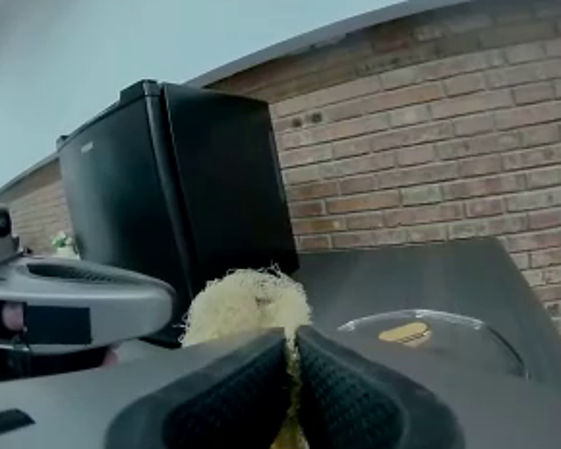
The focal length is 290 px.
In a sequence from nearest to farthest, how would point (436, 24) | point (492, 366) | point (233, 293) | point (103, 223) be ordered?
1. point (233, 293)
2. point (492, 366)
3. point (103, 223)
4. point (436, 24)

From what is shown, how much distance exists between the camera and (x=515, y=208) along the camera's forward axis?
70.1 centimetres

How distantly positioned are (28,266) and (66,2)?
1.94 metres

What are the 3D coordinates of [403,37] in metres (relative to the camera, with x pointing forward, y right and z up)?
(0.714, 0.366, 0.546)

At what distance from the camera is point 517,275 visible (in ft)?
1.68

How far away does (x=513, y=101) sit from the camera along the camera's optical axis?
629 millimetres

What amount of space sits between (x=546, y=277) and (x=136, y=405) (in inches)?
41.62

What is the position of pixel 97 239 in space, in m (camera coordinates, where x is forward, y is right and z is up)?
(0.598, -0.403, -0.041)

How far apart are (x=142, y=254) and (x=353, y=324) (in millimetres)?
408

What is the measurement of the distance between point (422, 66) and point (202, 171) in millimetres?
691

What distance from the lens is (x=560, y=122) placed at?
0.58m

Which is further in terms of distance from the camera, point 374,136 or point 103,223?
point 374,136

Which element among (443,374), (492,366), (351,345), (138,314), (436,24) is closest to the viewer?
(443,374)

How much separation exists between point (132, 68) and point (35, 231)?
1.97 m

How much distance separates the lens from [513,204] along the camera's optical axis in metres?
0.70

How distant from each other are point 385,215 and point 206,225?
58.4cm

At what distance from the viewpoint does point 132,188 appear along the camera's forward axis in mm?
491

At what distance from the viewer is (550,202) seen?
2.133 ft

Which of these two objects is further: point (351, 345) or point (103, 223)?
point (103, 223)

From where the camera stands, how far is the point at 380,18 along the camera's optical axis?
0.65 m

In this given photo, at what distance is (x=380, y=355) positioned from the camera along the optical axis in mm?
85

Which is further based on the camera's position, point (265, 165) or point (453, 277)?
point (265, 165)

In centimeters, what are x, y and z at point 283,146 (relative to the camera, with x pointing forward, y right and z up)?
(97.8, 0.9, 26.9)
